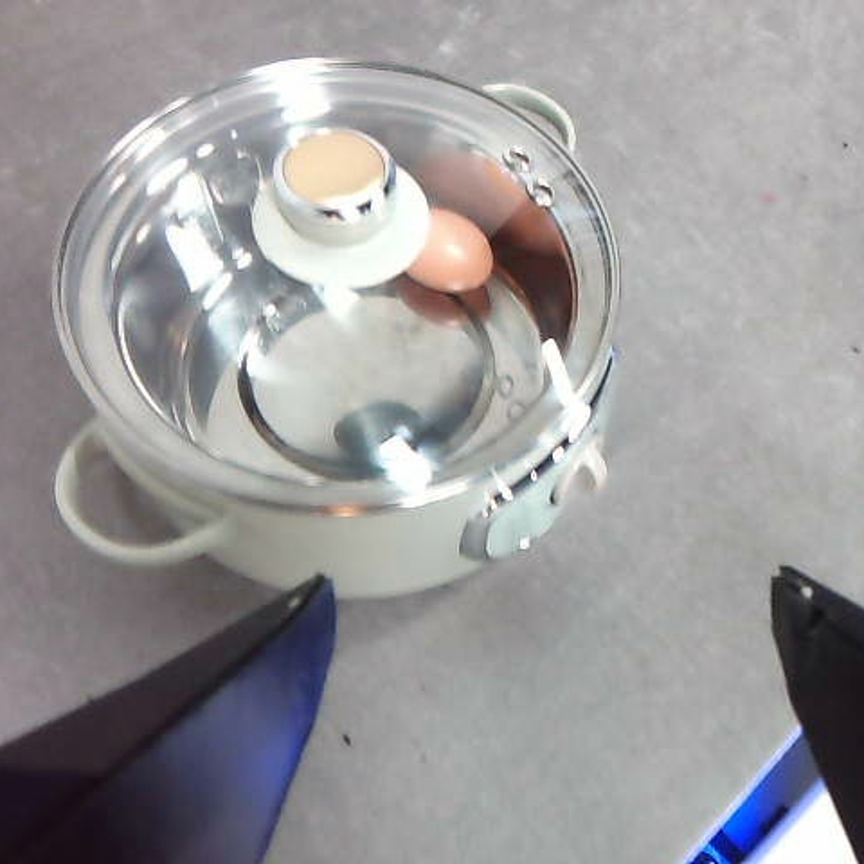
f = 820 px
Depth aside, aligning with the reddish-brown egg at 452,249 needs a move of 0.055 m left and 0.010 m up.
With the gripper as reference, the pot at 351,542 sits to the left.
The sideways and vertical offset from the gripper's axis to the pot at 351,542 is 0.083 m left and 0.088 m down.
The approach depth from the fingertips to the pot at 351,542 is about 0.184 m.
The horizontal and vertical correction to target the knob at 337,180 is 0.082 m left and 0.053 m up.
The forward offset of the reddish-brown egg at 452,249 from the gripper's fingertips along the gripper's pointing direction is 0.339 m.
